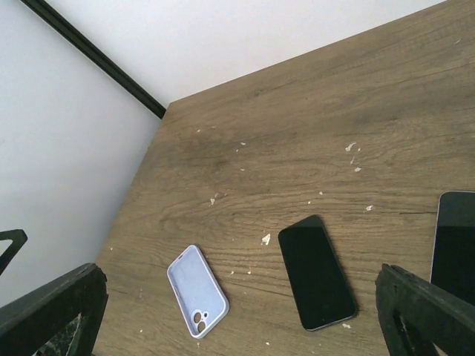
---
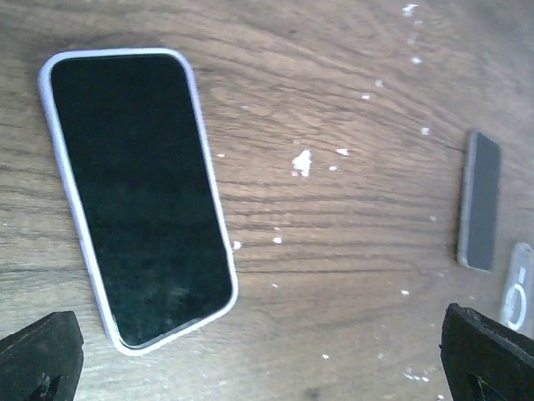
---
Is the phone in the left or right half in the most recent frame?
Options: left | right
left

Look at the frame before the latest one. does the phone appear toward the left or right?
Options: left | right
right

